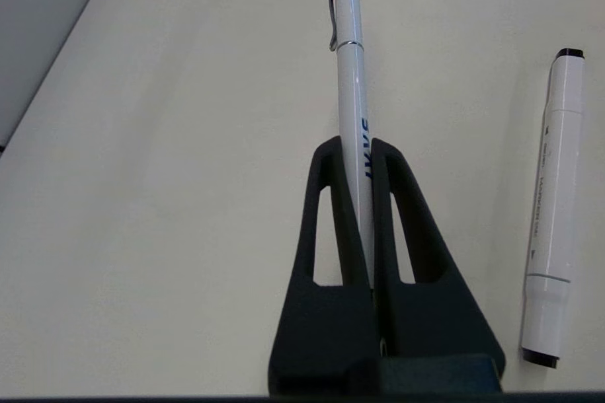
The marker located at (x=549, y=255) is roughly 0.7 in across.
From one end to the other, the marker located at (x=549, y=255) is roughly 5.9 in.
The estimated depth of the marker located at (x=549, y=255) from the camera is 7.4 in.
